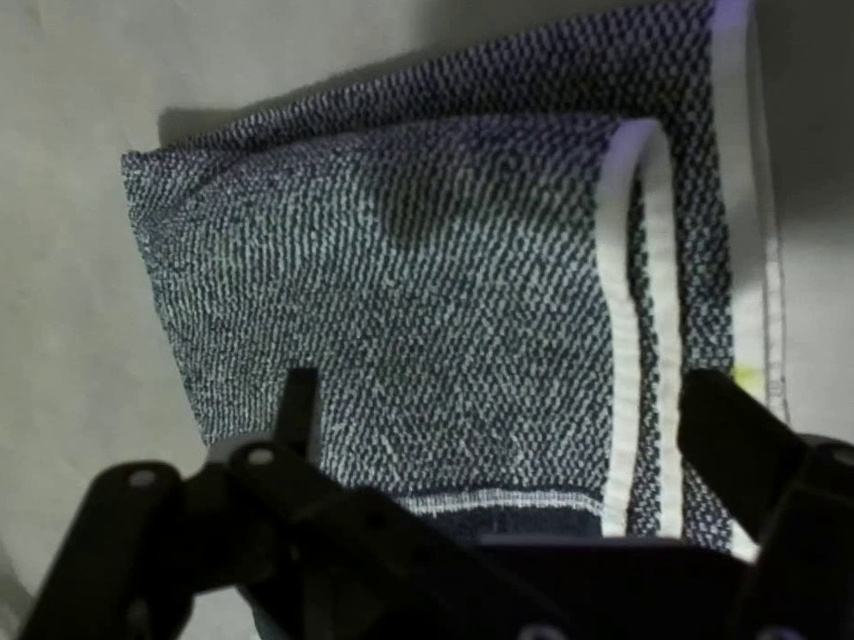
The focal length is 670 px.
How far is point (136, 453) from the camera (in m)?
0.370
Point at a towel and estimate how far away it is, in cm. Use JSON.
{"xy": [466, 232], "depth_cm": 18.4}
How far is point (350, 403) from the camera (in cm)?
23.2
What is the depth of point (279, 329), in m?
0.234
